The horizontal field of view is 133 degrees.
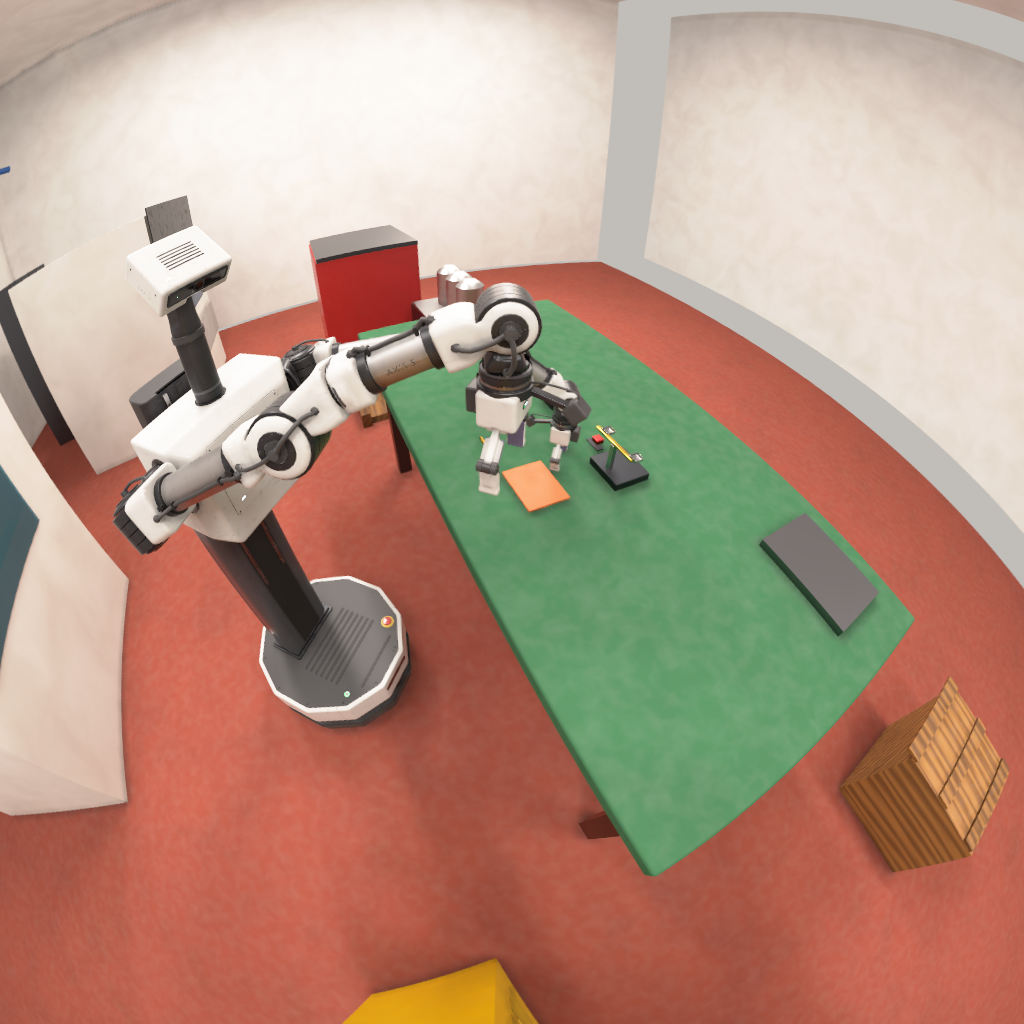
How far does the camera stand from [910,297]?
2807 millimetres

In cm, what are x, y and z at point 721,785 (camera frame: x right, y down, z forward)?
(39.0, 50.9, 64.7)

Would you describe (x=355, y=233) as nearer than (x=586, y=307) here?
Yes

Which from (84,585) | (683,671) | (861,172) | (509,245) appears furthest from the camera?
(509,245)

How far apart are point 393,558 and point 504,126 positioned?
5.268 meters

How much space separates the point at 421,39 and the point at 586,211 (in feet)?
10.900

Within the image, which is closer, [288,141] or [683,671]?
[683,671]

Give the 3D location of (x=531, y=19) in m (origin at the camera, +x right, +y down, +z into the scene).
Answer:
(0.232, -5.850, 2.850)

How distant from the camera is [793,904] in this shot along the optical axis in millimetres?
917

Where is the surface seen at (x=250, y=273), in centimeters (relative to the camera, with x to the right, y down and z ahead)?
(-299.9, -273.5, 392.1)

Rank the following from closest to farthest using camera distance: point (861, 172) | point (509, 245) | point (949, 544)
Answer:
point (949, 544) → point (861, 172) → point (509, 245)

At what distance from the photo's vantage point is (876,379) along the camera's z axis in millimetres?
3572

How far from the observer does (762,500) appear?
3.831ft

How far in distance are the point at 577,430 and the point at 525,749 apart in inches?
43.96

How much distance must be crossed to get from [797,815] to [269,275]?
20.491ft

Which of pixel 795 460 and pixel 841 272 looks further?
pixel 841 272

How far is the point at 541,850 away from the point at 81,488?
387.8 cm

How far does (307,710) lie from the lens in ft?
4.088

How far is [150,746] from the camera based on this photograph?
1.240 meters

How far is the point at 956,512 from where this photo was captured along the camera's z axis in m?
2.365

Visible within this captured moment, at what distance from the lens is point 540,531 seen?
1.066 meters

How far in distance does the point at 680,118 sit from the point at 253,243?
5951mm

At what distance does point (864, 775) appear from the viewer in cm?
110.9
